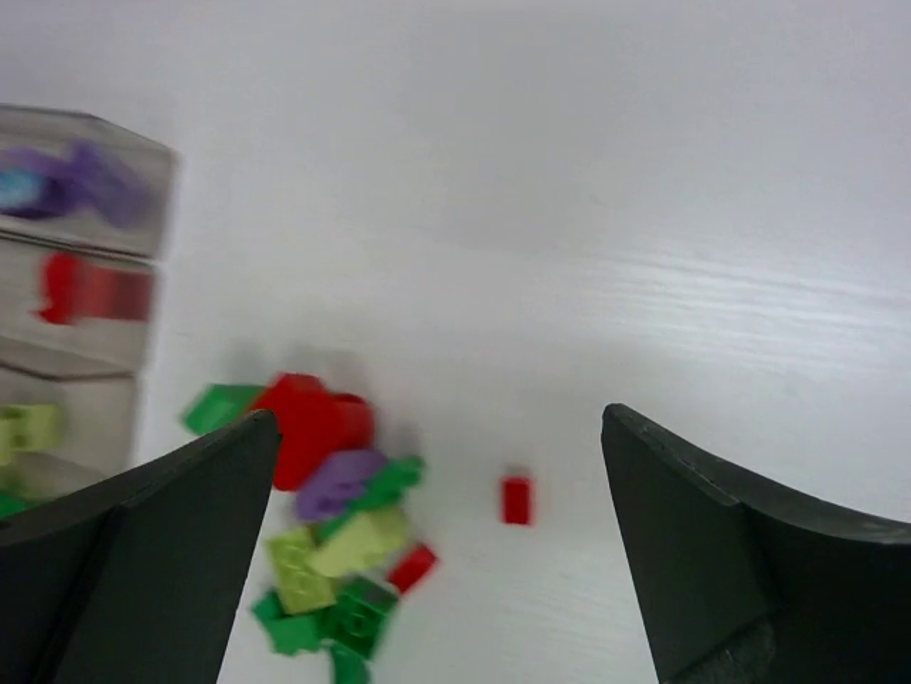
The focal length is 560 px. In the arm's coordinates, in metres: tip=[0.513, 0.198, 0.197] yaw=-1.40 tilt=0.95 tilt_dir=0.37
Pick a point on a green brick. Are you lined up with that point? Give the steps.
Green brick: pixel (219, 405)
Spot straight below the gripper: (533, 392)
Error right in the image ≈ -0.171 m
Error up in the image ≈ -0.004 m
Image right, in the arm's axes = (cos(yaw), sin(yaw)) = (cos(-1.40), sin(-1.40)) = (0.170, -0.985)
Image up, in the arm's axes = (-sin(yaw), cos(yaw)) = (0.985, 0.170)
Move = error right × image right + error up × image up = -0.171 × (0.170, -0.985) + (-0.004) × (0.985, 0.170) = (-0.033, 0.168) m
New position = tip + move = (0.513, 0.198) + (-0.033, 0.168) = (0.480, 0.366) m
Length of the move = √((-0.033)² + 0.168²) = 0.171 m
Lined up (within 0.02 m)? 0.171 ≥ 0.02, so no
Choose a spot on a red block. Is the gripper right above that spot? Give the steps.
Red block: pixel (416, 566)
Spot straight below the gripper: (533, 392)
Error right in the image ≈ -0.069 m
Error up in the image ≈ -0.098 m
Image right, in the arm's axes = (cos(yaw), sin(yaw)) = (cos(-1.40), sin(-1.40)) = (0.170, -0.985)
Image up, in the arm's axes = (-sin(yaw), cos(yaw)) = (0.985, 0.170)
Move = error right × image right + error up × image up = -0.069 × (0.170, -0.985) + (-0.098) × (0.985, 0.170) = (-0.108, 0.051) m
New position = tip + move = (0.513, 0.198) + (-0.108, 0.051) = (0.405, 0.249) m
Length of the move = √((-0.108)² + 0.051²) = 0.119 m
Lined up (within 0.02 m)? 0.119 ≥ 0.02, so no
